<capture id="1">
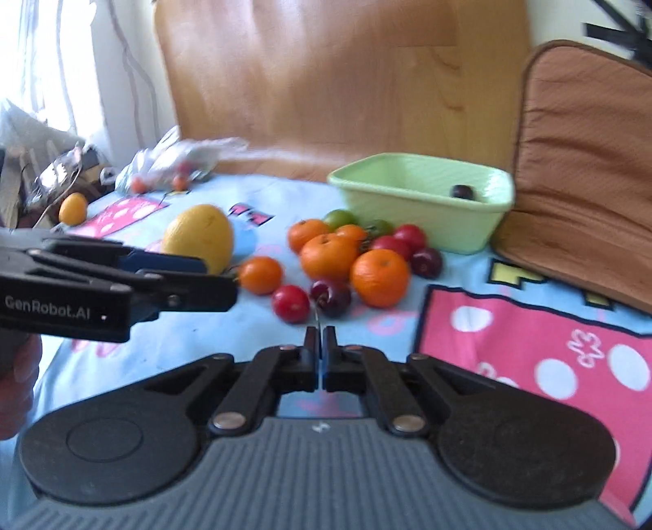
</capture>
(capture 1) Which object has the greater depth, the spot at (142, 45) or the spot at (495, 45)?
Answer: The spot at (142, 45) is the farther one.
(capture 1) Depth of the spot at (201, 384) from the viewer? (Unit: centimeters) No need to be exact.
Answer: Maybe 7 cm.
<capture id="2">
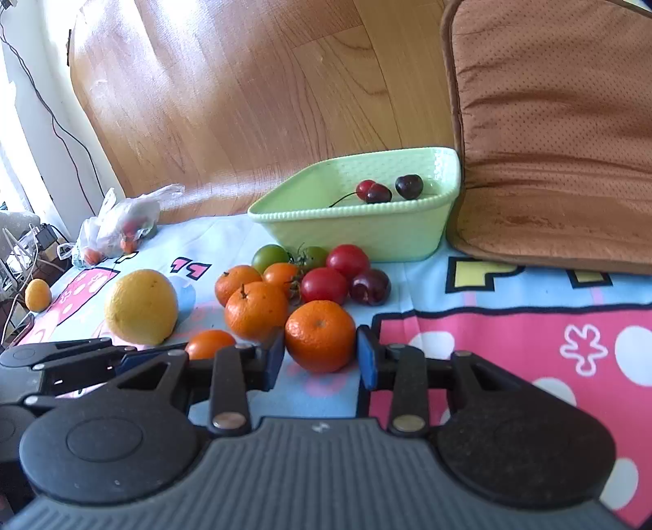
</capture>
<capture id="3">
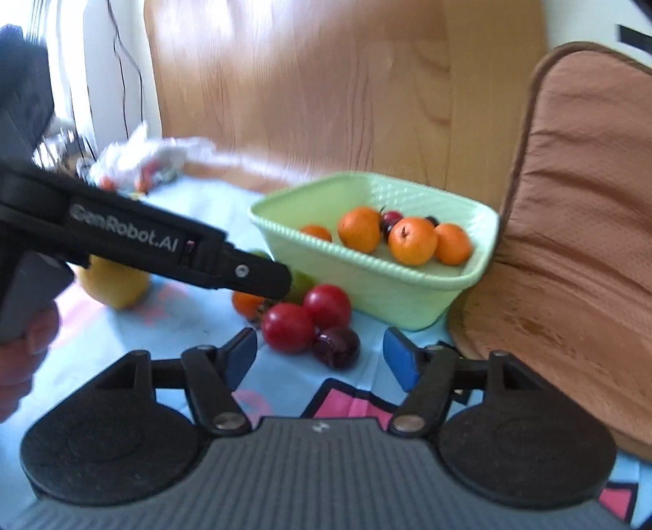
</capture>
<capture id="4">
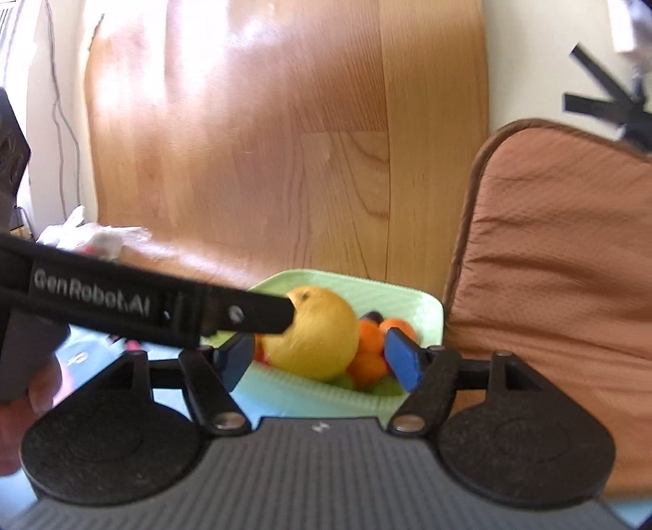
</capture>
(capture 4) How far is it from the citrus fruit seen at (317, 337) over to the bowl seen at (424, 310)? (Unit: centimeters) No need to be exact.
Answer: Close to 13 cm.
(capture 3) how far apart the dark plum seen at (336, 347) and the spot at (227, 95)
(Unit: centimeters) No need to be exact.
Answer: approx 45 cm
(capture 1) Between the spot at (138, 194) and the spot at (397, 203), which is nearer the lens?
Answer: the spot at (397, 203)
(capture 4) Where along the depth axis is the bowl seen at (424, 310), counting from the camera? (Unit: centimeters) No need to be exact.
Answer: I'd estimate 27 cm.
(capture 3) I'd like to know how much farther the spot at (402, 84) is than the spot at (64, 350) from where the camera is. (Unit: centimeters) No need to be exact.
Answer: Something like 10 cm.
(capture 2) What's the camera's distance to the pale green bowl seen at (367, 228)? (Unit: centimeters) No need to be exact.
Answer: Approximately 20 cm.
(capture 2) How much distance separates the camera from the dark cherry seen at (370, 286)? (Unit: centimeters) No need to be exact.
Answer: It's roughly 18 cm from the lens.
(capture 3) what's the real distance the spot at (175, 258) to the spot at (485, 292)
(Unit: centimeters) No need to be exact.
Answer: Roughly 21 cm in a straight line.
